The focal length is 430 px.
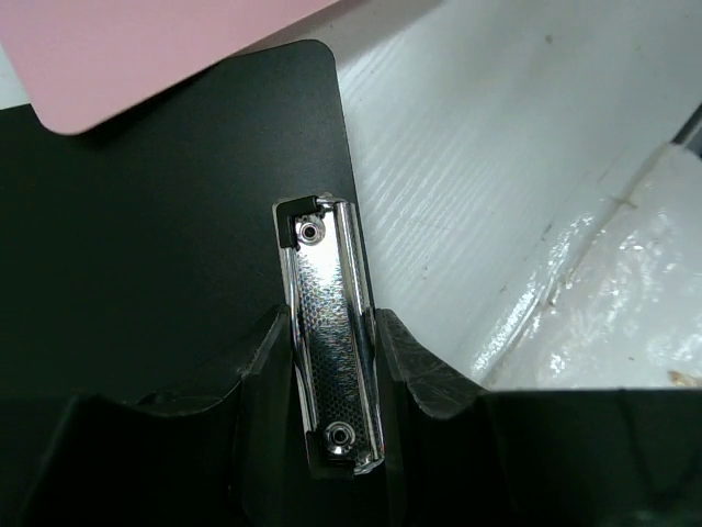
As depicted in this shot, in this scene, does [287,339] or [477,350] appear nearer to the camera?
[287,339]

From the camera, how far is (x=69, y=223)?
187 mm

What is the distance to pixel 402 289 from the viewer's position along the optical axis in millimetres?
191

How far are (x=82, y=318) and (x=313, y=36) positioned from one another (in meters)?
0.163

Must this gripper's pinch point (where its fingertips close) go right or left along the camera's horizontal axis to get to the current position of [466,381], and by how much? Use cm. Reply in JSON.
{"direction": "right", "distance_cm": 2.8}

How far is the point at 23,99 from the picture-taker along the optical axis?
0.192 metres

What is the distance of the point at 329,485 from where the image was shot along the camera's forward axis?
180mm

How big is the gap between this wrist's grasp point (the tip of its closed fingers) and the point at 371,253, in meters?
0.050

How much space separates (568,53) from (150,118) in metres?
0.190

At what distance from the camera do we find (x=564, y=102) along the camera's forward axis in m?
0.194

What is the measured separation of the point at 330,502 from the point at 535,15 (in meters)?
0.235

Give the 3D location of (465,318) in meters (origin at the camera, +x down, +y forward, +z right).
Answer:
(0.022, 0.191, 0.050)

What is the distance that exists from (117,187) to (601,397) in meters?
0.201

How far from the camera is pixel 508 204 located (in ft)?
0.632

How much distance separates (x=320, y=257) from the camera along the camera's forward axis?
0.148 m

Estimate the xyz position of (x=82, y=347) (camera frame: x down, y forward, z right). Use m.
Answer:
(0.034, 0.188, -0.120)

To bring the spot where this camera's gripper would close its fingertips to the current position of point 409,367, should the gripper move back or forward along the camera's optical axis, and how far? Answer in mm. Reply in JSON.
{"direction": "back", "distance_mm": 59}

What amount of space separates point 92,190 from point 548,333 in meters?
0.211

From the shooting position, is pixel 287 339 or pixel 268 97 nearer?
pixel 287 339

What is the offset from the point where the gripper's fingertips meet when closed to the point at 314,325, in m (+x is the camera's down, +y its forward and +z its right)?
(0.003, -0.002, -0.008)

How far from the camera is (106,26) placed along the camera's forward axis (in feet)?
0.614

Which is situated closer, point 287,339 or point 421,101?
point 287,339

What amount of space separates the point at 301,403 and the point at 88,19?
0.190 m

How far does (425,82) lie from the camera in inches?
7.62

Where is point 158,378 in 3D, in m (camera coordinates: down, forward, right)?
(0.047, 0.186, -0.085)
